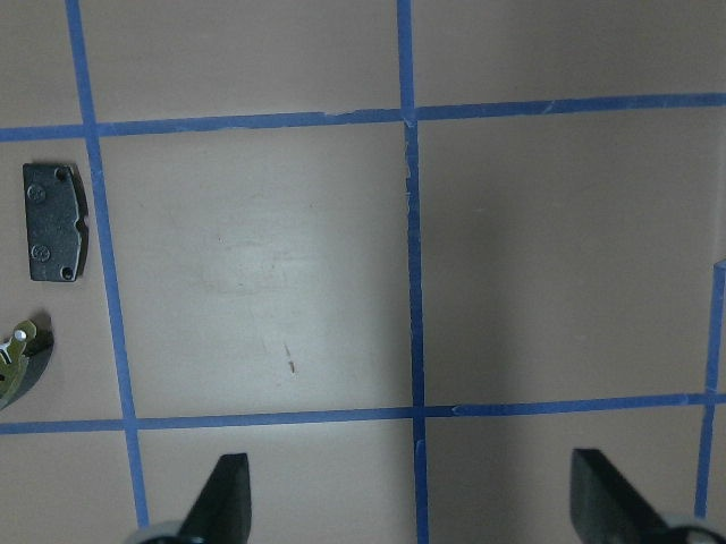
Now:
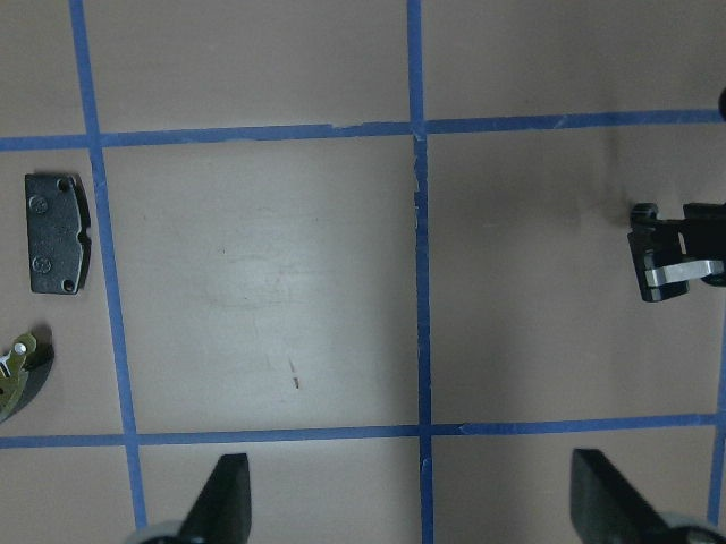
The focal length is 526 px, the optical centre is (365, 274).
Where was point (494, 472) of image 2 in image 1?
[486, 453]
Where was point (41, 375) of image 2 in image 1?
[41, 361]
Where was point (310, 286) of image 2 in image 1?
[304, 271]
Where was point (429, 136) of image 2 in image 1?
[419, 123]
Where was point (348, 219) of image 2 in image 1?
[341, 205]
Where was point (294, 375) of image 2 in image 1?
[290, 360]
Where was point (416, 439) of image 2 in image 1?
[410, 420]
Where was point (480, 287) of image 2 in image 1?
[471, 271]
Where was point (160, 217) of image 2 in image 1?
[156, 204]
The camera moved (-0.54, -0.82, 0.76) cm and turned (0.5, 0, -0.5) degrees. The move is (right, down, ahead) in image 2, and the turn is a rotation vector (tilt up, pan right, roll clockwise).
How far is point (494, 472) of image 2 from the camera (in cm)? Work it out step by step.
In image 1: (486, 453)
Lens distortion: small
Corrected for the turn = (486, 453) rotated by (-0.5, 0, 0.5) degrees = (485, 459)
Parallax in y = 459 - 472 = -13 px
Pixels from centre = 459 - 274 = 185 px
Depth = (focal length * move down - pixels from centre * move ahead) / parallax = (526 * (-0.82) - 185 * 0.76) / (-13) = (-431.32 - 140.6) / (-13) = -571.92 / (-13) = 44.0 cm
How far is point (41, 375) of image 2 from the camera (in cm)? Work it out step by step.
In image 1: (41, 361)
Lens distortion: small
Corrected for the turn = (41, 361) rotated by (-0.5, 0, 0.5) degrees = (40, 363)
Parallax in y = 363 - 375 = -12 px
Pixels from centre = 363 - 274 = 89 px
Depth = (focal length * move down - pixels from centre * move ahead) / parallax = (526 * (-0.82) - 89 * 0.76) / (-12) = (-431.32 - 67.64) / (-12) = -498.96 / (-12) = 41.6 cm
